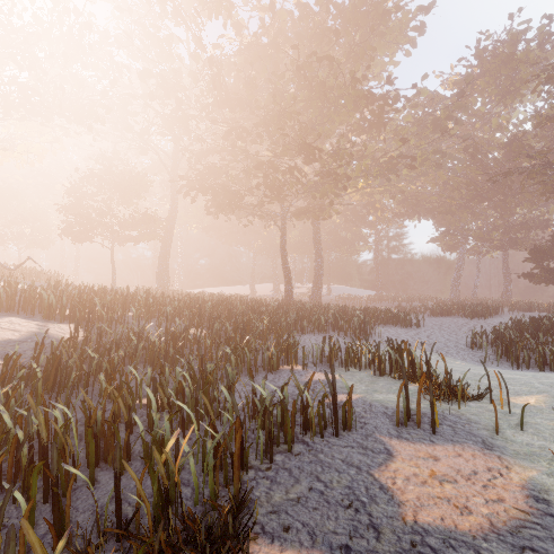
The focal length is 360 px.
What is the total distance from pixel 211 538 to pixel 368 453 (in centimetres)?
327

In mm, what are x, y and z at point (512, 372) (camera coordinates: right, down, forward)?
(7637, 3191, 12392)

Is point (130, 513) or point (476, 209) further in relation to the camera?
point (476, 209)

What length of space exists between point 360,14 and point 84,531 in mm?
46830

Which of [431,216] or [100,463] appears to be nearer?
[100,463]

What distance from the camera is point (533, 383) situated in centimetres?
1037

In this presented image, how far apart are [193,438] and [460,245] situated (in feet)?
185

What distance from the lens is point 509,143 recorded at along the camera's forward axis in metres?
44.0

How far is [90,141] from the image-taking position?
5253 cm

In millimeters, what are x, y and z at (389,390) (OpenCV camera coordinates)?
(2917, 3025, 9617)

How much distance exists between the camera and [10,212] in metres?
47.8

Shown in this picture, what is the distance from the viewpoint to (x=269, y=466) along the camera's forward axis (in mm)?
5367

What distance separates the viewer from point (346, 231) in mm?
69749

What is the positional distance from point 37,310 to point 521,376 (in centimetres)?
1816

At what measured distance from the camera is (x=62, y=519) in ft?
11.8

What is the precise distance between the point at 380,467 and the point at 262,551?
8.18 ft

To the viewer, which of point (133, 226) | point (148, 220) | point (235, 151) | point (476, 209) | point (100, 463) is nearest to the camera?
point (100, 463)

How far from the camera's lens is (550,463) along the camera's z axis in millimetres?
5548

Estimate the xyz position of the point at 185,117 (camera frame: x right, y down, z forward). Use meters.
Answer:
(-8.13, -13.78, 31.87)

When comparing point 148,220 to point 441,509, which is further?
point 148,220

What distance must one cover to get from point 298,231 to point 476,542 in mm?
59273

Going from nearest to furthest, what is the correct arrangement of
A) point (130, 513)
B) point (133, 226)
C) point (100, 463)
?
point (130, 513) → point (100, 463) → point (133, 226)

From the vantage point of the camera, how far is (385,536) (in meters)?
3.81
